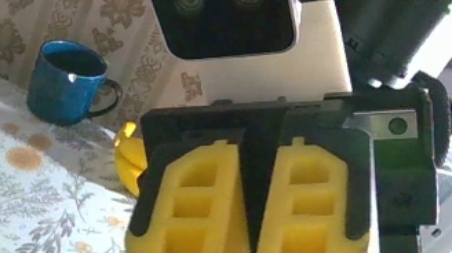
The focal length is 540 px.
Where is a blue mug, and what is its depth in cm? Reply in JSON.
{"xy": [69, 76], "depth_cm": 66.5}
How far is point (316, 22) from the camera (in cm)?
17.2
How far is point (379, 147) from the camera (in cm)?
17.8
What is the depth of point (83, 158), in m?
0.678
